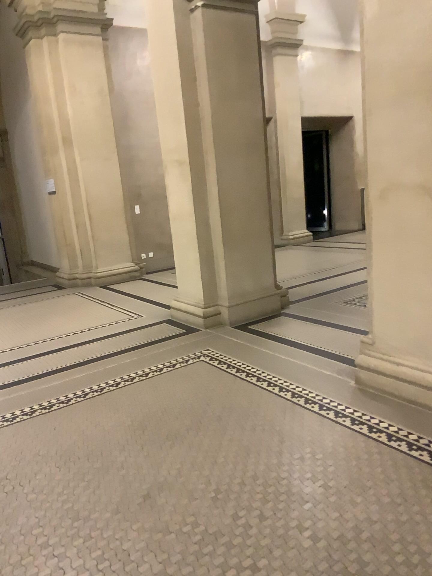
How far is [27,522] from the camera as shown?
215cm

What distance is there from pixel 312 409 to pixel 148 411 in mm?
1056

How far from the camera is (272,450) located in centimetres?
254

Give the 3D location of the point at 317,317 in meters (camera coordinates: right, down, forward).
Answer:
(1.03, 0.36, 4.81)

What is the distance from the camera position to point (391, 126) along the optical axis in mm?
2738

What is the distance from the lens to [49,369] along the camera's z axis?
161 inches

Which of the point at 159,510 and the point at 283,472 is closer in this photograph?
the point at 159,510

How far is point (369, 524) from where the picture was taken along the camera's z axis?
1.94m

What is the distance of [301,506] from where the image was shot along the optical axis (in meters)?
2.08

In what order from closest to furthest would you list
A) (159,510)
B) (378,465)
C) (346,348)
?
(159,510), (378,465), (346,348)

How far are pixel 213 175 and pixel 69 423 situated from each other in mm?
2662

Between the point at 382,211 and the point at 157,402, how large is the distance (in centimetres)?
192

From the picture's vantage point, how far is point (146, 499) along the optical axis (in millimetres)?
2225

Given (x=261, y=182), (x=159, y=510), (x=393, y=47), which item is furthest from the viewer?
(x=261, y=182)

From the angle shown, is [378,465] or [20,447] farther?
[20,447]

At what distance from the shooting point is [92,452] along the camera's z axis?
2.69m

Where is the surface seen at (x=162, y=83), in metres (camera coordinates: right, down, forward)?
(-0.54, -2.02, 4.85)

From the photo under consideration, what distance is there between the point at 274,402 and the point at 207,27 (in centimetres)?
350

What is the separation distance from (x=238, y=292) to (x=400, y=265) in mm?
2274

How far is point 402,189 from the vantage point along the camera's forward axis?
109 inches

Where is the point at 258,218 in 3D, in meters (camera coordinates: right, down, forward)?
(0.46, -0.66, 4.97)

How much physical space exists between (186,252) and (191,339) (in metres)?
0.99

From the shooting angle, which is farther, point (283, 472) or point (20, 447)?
point (20, 447)
